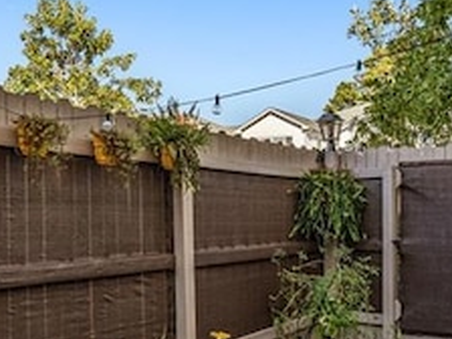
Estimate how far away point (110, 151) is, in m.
3.32
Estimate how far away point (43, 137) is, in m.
2.86
